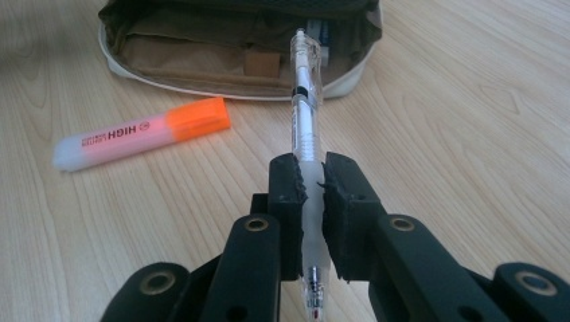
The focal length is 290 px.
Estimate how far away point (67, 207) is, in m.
0.19
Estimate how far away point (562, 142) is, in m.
0.18
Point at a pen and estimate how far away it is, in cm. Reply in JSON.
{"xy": [305, 48], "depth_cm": 14.7}
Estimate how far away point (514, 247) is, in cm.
15.5
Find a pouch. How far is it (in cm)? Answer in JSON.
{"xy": [205, 47], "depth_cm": 23.7}
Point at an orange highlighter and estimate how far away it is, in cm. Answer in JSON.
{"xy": [86, 150], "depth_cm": 19.3}
